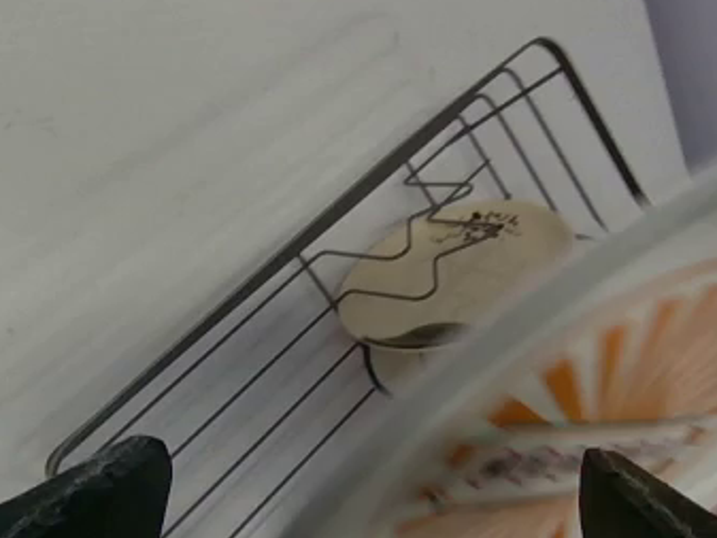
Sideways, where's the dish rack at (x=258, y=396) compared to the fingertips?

left: 8.5 cm

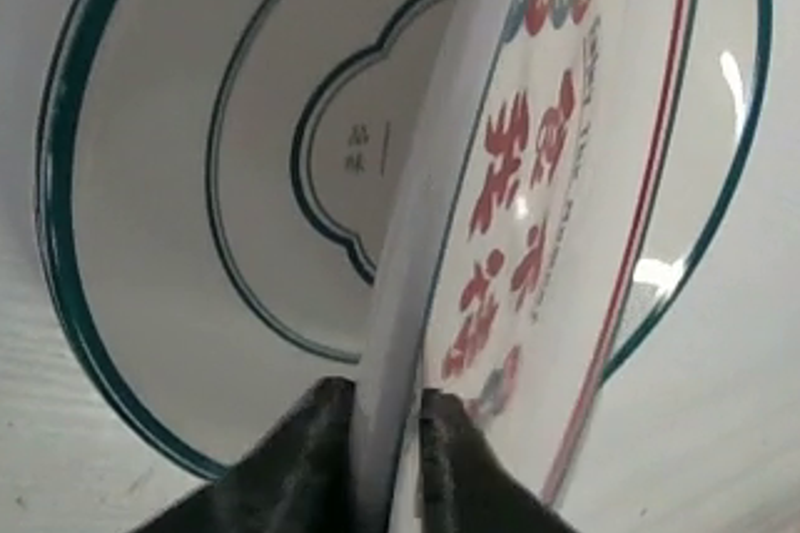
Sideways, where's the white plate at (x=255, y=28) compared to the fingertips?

left: 2.8 cm

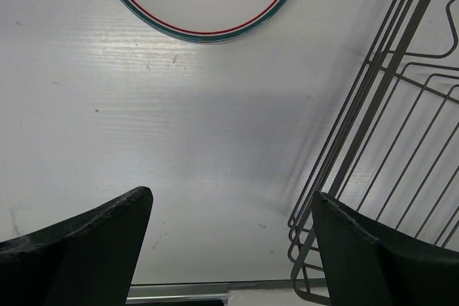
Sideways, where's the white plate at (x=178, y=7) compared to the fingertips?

left: 5.1 cm

